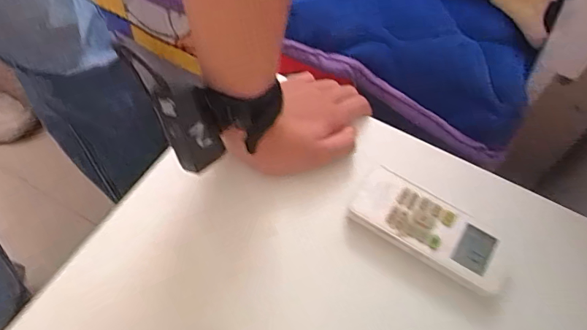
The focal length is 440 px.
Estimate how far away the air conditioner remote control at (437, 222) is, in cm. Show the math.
Opposite edges: (359, 189), (507, 278)
Physical size parallel to the image plane ≈ 14.0 cm
Size in the image = √((507 - 359)² + (278 - 189)²) = 173 px
Depth = focal length · physical size / size in the image = 440 · 14.0 / 173 = 35.6 cm
